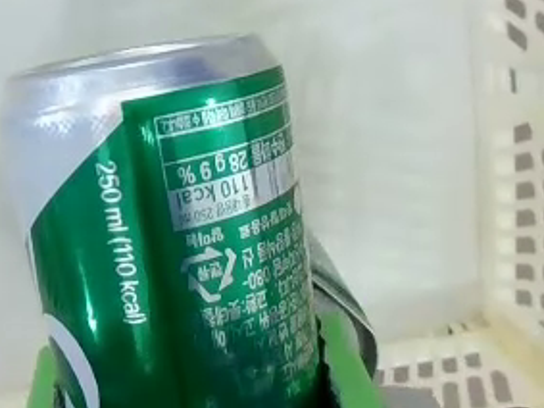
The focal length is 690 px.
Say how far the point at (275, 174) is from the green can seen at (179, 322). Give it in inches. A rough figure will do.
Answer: 1in.
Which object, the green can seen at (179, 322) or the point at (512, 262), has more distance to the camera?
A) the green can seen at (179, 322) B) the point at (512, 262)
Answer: B
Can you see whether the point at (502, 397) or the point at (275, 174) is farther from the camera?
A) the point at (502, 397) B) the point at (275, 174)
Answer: A
